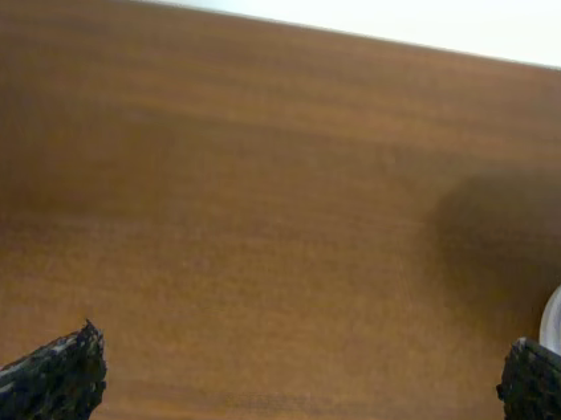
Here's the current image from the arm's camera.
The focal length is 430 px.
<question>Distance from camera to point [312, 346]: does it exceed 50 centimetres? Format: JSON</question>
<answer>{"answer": false}</answer>
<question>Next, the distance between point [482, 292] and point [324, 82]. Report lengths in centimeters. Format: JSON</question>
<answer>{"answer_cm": 25.2}</answer>
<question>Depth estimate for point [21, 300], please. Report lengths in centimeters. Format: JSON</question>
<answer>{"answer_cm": 31.6}</answer>
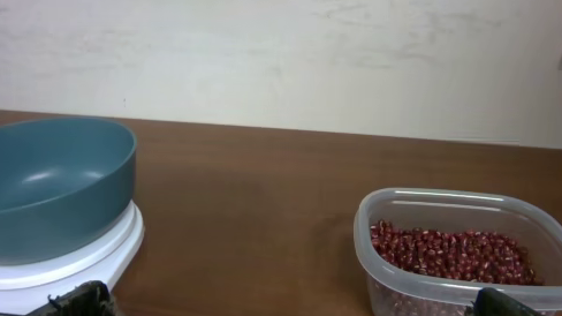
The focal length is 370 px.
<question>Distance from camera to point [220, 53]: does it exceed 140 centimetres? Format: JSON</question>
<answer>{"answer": false}</answer>
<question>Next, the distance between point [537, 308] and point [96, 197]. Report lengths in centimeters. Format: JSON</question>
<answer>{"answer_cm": 31.5}</answer>
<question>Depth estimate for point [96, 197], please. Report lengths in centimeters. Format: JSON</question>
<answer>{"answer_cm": 28.8}</answer>
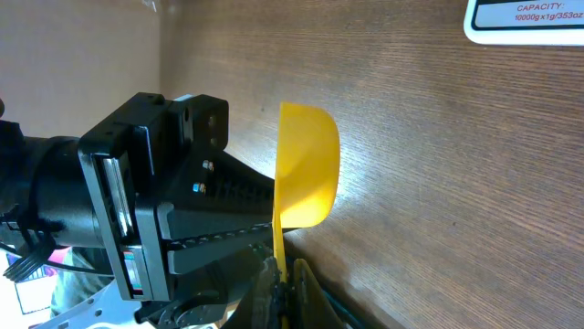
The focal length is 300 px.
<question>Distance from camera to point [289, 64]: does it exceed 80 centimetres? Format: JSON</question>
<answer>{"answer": false}</answer>
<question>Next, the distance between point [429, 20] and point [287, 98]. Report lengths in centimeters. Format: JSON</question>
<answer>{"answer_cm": 17.9}</answer>
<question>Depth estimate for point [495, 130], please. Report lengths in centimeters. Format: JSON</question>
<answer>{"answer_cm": 19.4}</answer>
